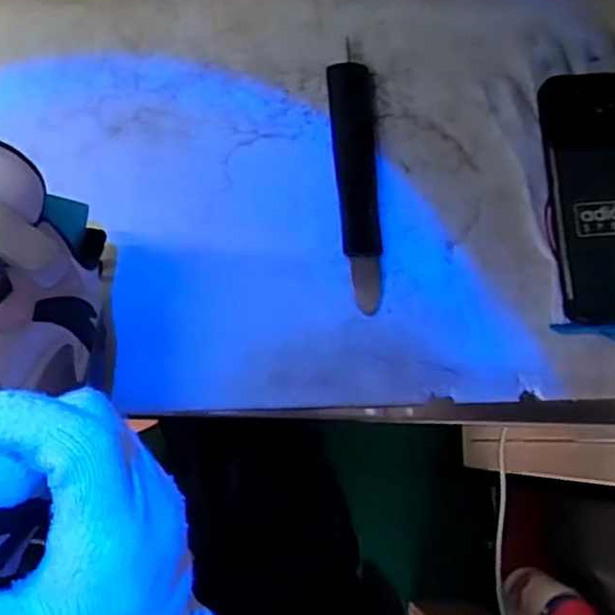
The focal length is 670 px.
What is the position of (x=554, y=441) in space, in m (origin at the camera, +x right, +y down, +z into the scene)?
(0.260, 0.143, 0.741)

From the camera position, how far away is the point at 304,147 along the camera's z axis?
0.46m

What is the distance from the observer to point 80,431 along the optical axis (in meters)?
0.23

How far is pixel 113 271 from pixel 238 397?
11.6 cm

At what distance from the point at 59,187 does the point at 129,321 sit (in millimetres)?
101

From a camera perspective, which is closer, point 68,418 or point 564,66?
point 68,418

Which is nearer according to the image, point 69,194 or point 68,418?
point 68,418

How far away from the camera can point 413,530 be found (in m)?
1.10

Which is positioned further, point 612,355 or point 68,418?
point 612,355

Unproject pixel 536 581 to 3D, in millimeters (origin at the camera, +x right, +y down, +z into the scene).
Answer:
(307, 372, 942)

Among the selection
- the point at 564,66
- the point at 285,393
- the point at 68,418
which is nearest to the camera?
the point at 68,418

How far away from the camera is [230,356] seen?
0.43 metres

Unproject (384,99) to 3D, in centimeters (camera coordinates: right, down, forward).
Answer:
(5.1, -14.3, 46.7)

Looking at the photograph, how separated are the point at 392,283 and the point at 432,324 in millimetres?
37

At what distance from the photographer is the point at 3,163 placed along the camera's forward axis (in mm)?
301

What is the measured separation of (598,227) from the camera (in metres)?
0.44

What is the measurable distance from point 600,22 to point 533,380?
0.845 ft

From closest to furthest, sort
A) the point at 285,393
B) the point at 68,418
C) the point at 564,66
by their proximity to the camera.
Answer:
the point at 68,418 < the point at 285,393 < the point at 564,66

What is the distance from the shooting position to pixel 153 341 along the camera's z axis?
42.5cm

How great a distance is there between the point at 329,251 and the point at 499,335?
12.1 cm

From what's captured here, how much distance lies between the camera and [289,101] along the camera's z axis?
46.2cm

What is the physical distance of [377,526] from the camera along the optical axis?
112.4cm

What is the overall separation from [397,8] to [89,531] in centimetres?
41.1
